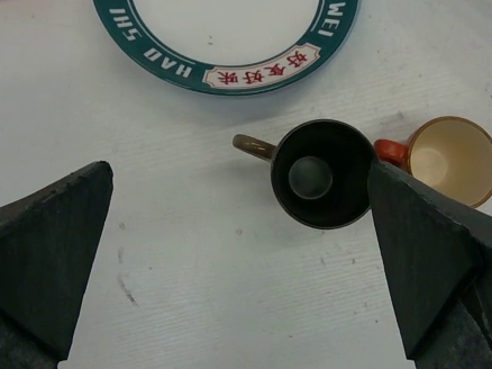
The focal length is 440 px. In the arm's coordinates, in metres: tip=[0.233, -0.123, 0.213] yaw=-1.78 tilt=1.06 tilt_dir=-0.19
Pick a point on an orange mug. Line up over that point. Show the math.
Orange mug: pixel (451, 154)
Going straight down, the gripper lands at: (251, 209)
Error right in the picture ≈ 0.154 m
Error up in the picture ≈ 0.042 m
Picture right, in the arm's axes = (cos(yaw), sin(yaw)) = (cos(-1.78), sin(-1.78)) = (-0.208, -0.978)
Picture up, in the arm's axes = (-sin(yaw), cos(yaw)) = (0.978, -0.208)
Move = error right × picture right + error up × picture up = 0.154 × (-0.208, -0.978) + 0.042 × (0.978, -0.208) = (0.009, -0.159) m
New position = tip + move = (0.233, -0.123) + (0.009, -0.159) = (0.242, -0.282) m
Length of the move = √(0.009² + (-0.159)²) = 0.159 m
Already lined up (within 0.02 m)? 0.159 ≥ 0.02, so no
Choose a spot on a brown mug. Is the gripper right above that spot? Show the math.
Brown mug: pixel (321, 162)
Going straight down, the gripper lands at: (251, 209)
Error right in the picture ≈ 0.056 m
Error up in the picture ≈ 0.036 m
Picture right, in the arm's axes = (cos(yaw), sin(yaw)) = (cos(-1.78), sin(-1.78)) = (-0.208, -0.978)
Picture up, in the arm's axes = (-sin(yaw), cos(yaw)) = (0.978, -0.208)
Move = error right × picture right + error up × picture up = 0.056 × (-0.208, -0.978) + 0.036 × (0.978, -0.208) = (0.024, -0.062) m
New position = tip + move = (0.233, -0.123) + (0.024, -0.062) = (0.257, -0.185) m
Length of the move = √(0.024² + (-0.062)²) = 0.066 m
Lined up (within 0.02 m)? 0.066 ≥ 0.02, so no
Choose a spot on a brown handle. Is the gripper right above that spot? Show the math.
Brown handle: pixel (251, 145)
Going straight down, the gripper lands at: (251, 209)
Error right in the picture ≈ 0.002 m
Error up in the picture ≈ 0.038 m
Picture right, in the arm's axes = (cos(yaw), sin(yaw)) = (cos(-1.78), sin(-1.78)) = (-0.208, -0.978)
Picture up, in the arm's axes = (-sin(yaw), cos(yaw)) = (0.978, -0.208)
Move = error right × picture right + error up × picture up = 0.002 × (-0.208, -0.978) + 0.038 × (0.978, -0.208) = (0.037, -0.010) m
New position = tip + move = (0.233, -0.123) + (0.037, -0.010) = (0.270, -0.133) m
Length of the move = √(0.037² + (-0.010)²) = 0.038 m
Lined up (within 0.02 m)? 0.038 ≥ 0.02, so no
